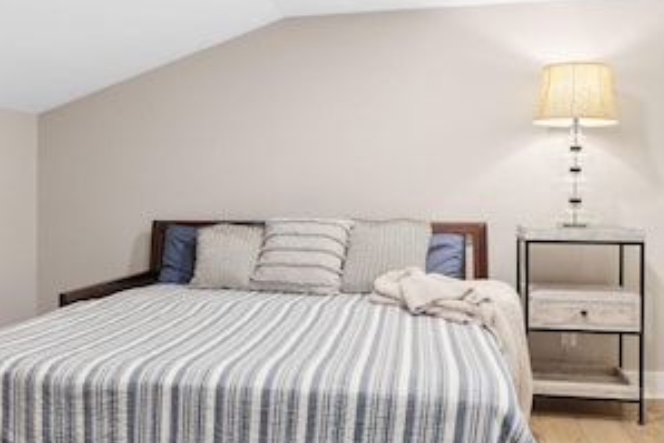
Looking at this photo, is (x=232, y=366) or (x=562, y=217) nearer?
(x=232, y=366)

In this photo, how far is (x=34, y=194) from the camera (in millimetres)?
4288

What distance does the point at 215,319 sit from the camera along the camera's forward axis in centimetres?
265

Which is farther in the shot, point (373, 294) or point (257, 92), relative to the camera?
point (257, 92)

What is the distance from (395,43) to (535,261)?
59.5 inches

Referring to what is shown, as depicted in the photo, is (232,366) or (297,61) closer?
(232,366)

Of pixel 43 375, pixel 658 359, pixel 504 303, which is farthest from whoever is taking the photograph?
pixel 658 359

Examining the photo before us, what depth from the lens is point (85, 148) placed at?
167 inches

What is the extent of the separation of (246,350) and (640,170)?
2628 mm

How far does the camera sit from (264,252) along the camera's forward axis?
11.7ft

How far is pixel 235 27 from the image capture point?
3.92 metres

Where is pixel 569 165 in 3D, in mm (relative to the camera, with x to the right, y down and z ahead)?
(1328, -317, 3726)

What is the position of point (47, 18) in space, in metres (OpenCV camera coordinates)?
(-1.35, -0.97, 3.08)

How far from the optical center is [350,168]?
3.96 metres

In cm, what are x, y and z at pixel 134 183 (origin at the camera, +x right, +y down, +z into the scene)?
(-127, -25, 420)

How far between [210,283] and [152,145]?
113cm

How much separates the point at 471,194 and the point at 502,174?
21 cm

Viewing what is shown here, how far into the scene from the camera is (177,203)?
4158 millimetres

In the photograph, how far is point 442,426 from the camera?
1.68 meters

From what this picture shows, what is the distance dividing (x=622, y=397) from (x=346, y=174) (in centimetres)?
188

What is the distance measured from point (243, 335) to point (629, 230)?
2.14m

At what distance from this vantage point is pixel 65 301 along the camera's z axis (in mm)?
3222

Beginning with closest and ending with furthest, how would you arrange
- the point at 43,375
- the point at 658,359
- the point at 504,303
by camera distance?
the point at 43,375 → the point at 504,303 → the point at 658,359
